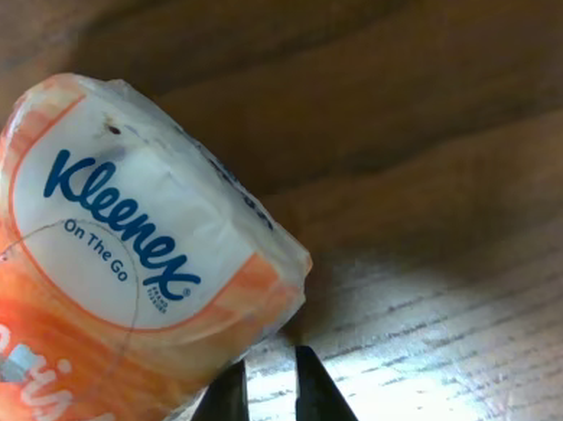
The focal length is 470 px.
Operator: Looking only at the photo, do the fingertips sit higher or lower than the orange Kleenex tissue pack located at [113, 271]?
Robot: lower
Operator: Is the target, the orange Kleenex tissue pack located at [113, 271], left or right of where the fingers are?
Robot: left
